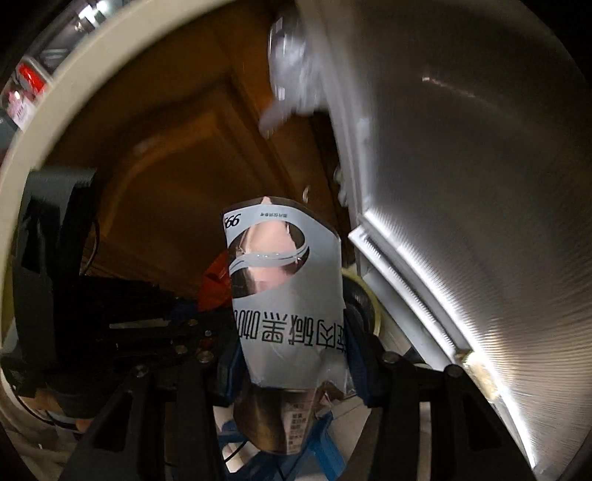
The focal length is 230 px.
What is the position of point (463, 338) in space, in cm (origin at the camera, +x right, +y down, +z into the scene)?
(19.8, 10.1, 20.2)

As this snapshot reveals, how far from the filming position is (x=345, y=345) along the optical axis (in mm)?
97

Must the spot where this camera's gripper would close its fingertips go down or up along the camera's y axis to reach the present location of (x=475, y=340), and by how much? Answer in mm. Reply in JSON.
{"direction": "down", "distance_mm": 64}

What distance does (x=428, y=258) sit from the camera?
8.78 inches

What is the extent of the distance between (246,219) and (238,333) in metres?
0.057

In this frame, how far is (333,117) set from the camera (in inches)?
6.91

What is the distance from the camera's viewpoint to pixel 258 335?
8.4 cm

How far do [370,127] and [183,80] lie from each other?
0.161 m

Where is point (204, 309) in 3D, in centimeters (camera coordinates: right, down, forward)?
(-6.6, 4.0, 14.8)

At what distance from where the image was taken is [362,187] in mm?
244

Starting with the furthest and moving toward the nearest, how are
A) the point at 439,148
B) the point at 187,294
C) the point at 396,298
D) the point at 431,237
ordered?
the point at 396,298
the point at 187,294
the point at 431,237
the point at 439,148

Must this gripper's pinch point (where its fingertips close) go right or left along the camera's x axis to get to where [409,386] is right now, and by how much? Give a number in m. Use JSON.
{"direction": "right", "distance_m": 0.035}

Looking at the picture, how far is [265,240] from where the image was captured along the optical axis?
0.346 feet

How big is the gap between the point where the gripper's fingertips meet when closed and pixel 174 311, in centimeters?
8.5

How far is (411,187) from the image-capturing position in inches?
6.94

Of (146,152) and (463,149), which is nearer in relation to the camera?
(463,149)

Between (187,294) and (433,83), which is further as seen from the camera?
(187,294)

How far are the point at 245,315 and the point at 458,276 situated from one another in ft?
0.673

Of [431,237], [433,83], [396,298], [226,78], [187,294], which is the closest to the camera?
[433,83]

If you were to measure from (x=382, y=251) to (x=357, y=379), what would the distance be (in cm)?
26.3

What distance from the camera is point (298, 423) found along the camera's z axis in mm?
74

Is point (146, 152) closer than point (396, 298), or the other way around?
point (146, 152)

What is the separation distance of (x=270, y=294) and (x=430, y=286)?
0.219 meters

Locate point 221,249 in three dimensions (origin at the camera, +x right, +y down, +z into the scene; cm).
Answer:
(-11.3, -0.5, 32.6)

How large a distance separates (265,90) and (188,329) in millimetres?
207

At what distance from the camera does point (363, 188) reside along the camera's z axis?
244mm

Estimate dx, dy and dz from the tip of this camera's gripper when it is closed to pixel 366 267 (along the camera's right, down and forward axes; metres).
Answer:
(0.167, -0.003, 0.402)
